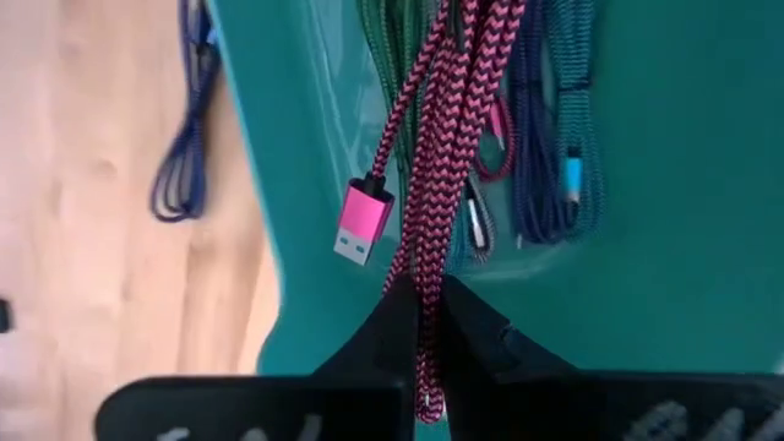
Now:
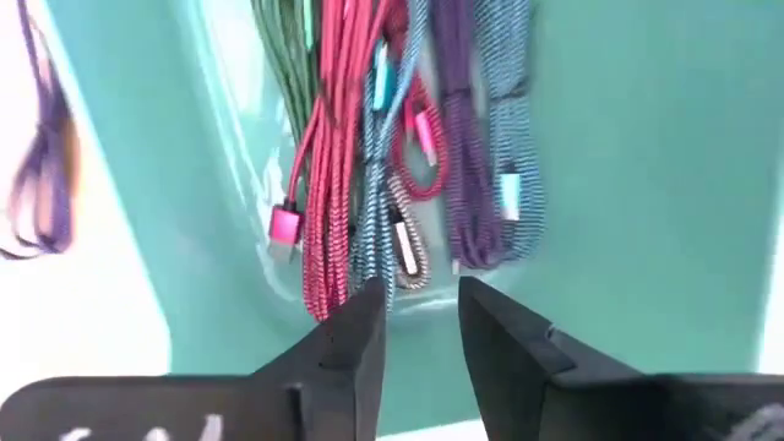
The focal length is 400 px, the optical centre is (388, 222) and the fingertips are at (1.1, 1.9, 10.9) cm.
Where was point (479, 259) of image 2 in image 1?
[542, 235]
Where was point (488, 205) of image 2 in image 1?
[552, 187]
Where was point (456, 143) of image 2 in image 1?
[524, 130]
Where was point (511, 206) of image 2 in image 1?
[573, 188]
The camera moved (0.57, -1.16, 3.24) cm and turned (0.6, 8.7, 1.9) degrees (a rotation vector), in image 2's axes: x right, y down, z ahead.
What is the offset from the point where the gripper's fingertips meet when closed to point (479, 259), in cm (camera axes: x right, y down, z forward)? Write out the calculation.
Match in image 1: (542, 235)
Lens distortion: small
Corrected for the turn = (542, 235) rotated by (-0.6, -8.7, -1.9) degrees = (476, 235)
Parallax in y = 235 - 259 = -24 px
Pixels from centre = 235 - 222 = 13 px
Depth = (focal length · move down - pixels from centre · move ahead) / parallax = (400 · (-1.16) - 13 · 3.24) / (-24) = (-464 - 42.12) / (-24) = -506.12 / (-24) = 21.1 cm
Right of the camera = (x - centre x) · depth / focal length = (479 - 388) · 21.1 / 400 = 4.8 cm
Down from the camera = (y - centre y) · depth / focal length = (259 - 222) · 21.1 / 400 = 2.0 cm
Offset = (right, down, depth) - fingertips = (4.8, 2.0, 21.1) - (1.1, 1.9, 10.9) = (3.7, 0.1, 10.2) cm
Between the fingers? no
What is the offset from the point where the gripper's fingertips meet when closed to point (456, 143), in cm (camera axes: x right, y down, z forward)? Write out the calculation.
Match in image 1: (524, 130)
Lens distortion: small
Corrected for the turn = (524, 130) rotated by (-0.6, -8.7, -1.9) degrees = (456, 135)
Parallax in y = 135 - 143 = -8 px, too small to triangulate
Estimated depth ≈ 18.8 cm
Right of the camera = (x - centre x) · depth / focal length = (456 - 388) · 18.8 / 400 = 3.2 cm
Down from the camera = (y - centre y) · depth / focal length = (143 - 222) · 18.8 / 400 = -3.7 cm
Offset = (right, down, depth) - fingertips = (3.2, -3.7, 18.8) - (1.1, 1.9, 10.9) = (2.1, -5.6, 7.9) cm
Between the fingers? no
